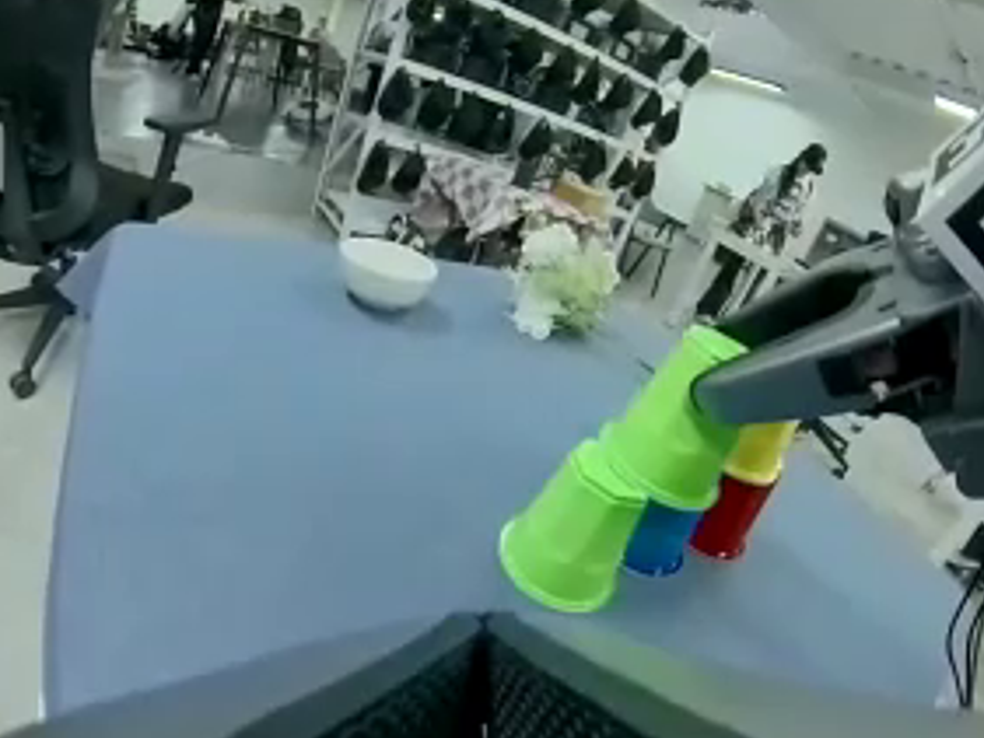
> is the green cup at 565,543 over 3 centimeters wide
Format: JSON
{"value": true}
> How far are the green cup at 565,543 and the blue cup at 656,543 from each other, in centimeters? Format: JSON
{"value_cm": 8.1}
